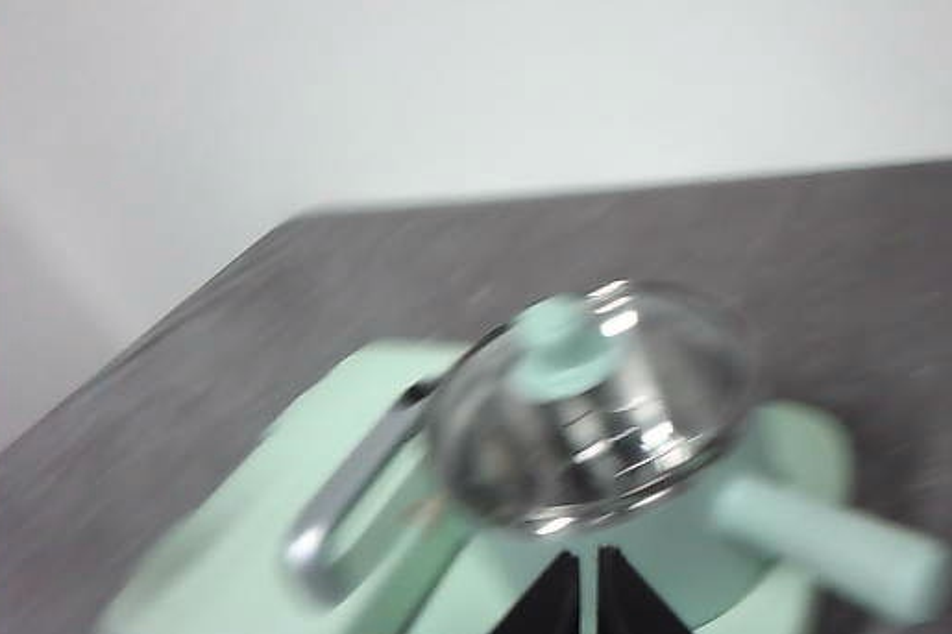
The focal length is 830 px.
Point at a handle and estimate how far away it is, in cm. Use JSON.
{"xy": [878, 564], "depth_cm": 28.9}
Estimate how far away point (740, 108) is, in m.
0.75
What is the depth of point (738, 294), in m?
0.65
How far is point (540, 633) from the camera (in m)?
0.10
